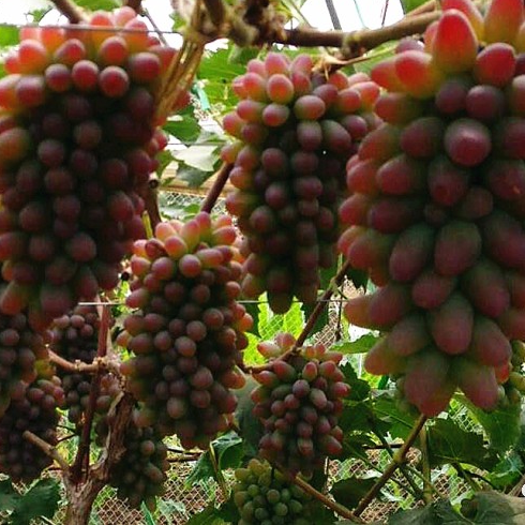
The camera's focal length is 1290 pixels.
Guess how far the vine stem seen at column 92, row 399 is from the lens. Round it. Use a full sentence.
The range from the camera to the vine stem seen at column 92, row 399 is 128 cm.
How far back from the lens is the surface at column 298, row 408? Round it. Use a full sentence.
The photo places the surface at column 298, row 408 at a depth of 122 cm.
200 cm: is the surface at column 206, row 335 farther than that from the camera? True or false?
false
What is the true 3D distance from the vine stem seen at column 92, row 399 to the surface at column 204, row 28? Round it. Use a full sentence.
Taking depth into account, the vine stem seen at column 92, row 399 and the surface at column 204, row 28 are 53 cm apart.
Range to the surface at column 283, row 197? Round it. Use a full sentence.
The estimated depth of the surface at column 283, row 197 from the camera is 92 cm.
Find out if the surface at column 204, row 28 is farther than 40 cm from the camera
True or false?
true
